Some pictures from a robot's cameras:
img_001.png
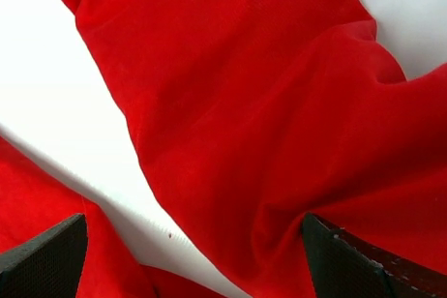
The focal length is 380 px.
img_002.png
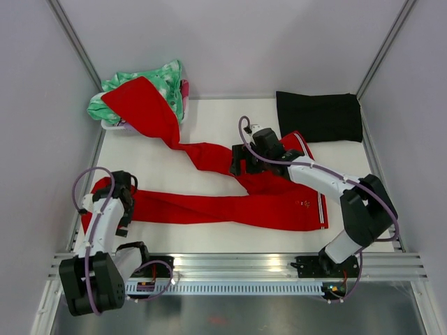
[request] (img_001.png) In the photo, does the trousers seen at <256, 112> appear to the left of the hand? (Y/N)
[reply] N
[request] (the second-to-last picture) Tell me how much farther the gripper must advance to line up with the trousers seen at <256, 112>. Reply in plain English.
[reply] Something like 0.075 m.
